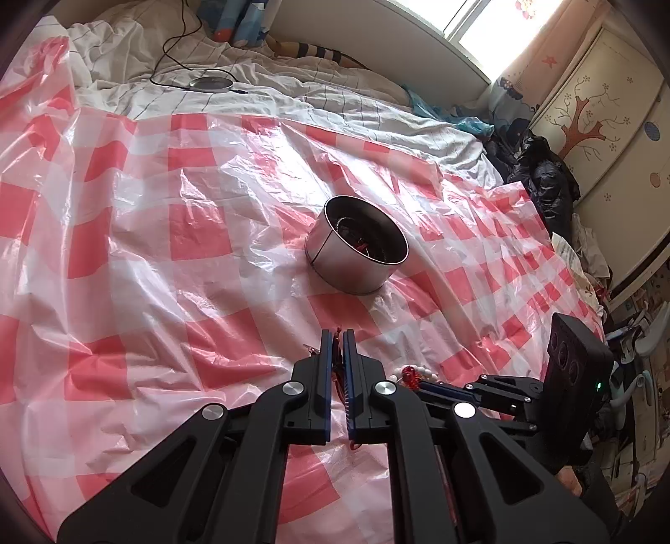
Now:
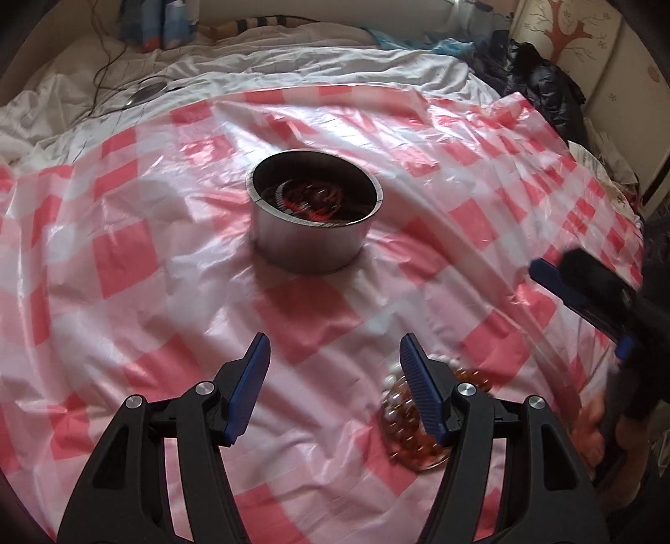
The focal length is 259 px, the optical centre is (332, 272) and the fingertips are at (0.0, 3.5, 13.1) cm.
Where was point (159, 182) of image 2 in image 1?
[238, 179]
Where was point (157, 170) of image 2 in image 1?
[234, 167]
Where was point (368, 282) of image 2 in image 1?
[386, 307]
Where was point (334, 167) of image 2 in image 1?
[377, 219]
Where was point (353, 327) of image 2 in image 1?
[375, 335]
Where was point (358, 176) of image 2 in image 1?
[393, 231]
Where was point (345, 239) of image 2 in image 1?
[380, 273]
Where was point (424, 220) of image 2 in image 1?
[428, 275]
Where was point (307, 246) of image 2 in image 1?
[355, 271]
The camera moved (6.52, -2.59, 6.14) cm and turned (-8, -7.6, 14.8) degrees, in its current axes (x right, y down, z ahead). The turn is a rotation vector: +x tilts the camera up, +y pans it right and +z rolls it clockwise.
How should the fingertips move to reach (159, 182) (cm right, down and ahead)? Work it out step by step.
Same point in image 1: (238, 179)
Lens distortion: too large to triangulate
Estimated depth ≈ 19.2 cm
Right of the camera ≈ -16.3 cm
Down from the camera ≈ -8.5 cm
Offset = (right, down, depth) - fingertips = (-16.3, -8.5, 19.2) - (0.0, 3.5, 13.1) = (-16.3, -12.0, 6.1) cm
Between the fingers? no
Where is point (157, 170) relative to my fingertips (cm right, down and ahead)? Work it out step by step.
Same point in image 1: (234, 167)
Lens distortion: too large to triangulate
Estimated depth ≈ 20.0 cm
Right of the camera ≈ -17.6 cm
Down from the camera ≈ -10.2 cm
Offset = (right, down, depth) - fingertips = (-17.6, -10.2, 20.0) - (0.0, 3.5, 13.1) = (-17.6, -13.7, 6.9) cm
Between the fingers? no
